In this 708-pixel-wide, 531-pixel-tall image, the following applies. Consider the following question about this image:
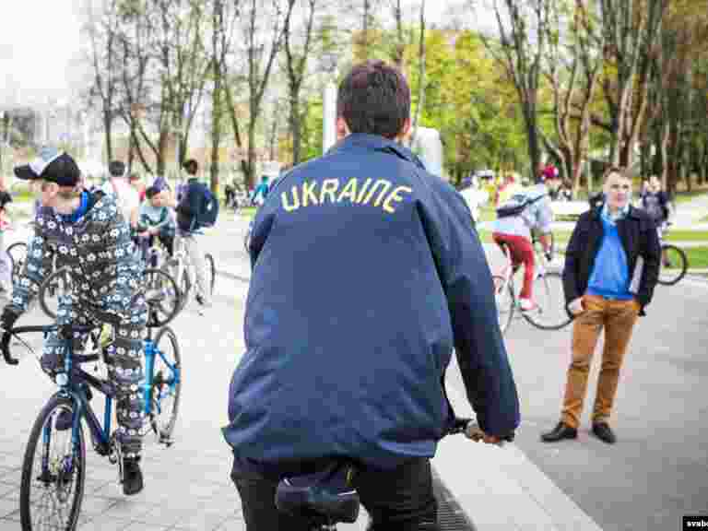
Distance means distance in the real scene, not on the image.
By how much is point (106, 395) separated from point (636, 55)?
2871cm

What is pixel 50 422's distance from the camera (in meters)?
3.68

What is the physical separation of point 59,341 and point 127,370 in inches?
19.2

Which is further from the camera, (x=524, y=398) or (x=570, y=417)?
(x=524, y=398)

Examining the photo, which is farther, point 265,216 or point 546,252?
point 546,252

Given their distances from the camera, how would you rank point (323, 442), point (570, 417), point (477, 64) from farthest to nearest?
1. point (477, 64)
2. point (570, 417)
3. point (323, 442)

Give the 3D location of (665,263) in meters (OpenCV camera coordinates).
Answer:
(5.55, -0.04, 15.42)

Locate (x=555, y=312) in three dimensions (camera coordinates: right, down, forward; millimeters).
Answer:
(2568, 595, 10946)

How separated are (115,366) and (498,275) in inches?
262

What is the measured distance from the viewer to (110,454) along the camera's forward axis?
4.41 m

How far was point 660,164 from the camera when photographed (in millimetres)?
44271

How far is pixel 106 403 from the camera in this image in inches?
174

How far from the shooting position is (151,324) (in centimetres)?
500

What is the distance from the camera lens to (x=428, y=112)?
53649mm

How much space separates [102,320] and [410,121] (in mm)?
2598

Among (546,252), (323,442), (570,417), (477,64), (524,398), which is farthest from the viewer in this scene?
(477,64)

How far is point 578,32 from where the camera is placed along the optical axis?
1298 inches

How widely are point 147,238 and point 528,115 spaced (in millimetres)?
24324

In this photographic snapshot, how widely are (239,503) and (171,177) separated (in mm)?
53524

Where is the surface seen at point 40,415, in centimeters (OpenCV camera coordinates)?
(-137, 65, 361)

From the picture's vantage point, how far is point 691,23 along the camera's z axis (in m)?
36.9

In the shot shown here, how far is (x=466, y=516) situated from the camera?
14.5ft
